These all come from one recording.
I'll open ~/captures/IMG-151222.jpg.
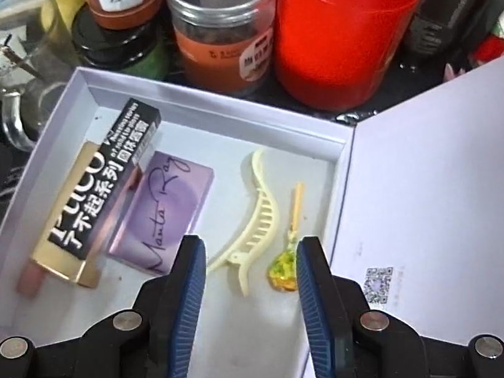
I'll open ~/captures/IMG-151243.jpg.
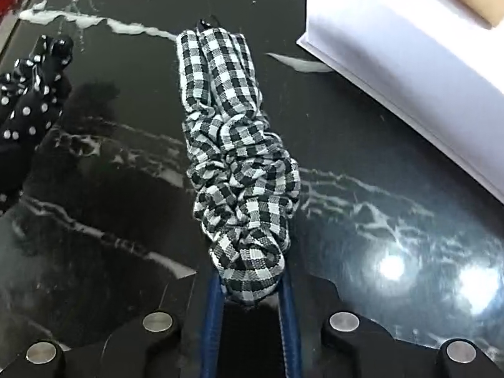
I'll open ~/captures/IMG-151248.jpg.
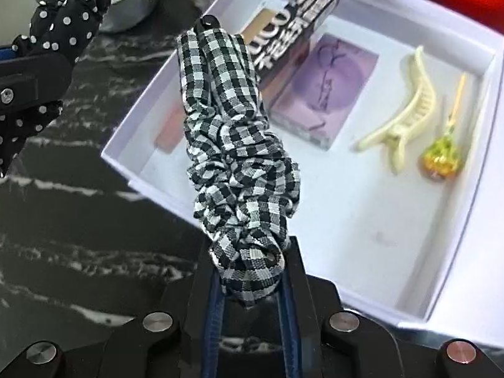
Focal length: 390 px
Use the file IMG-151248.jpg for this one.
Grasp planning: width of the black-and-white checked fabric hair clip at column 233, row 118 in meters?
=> 0.03 m
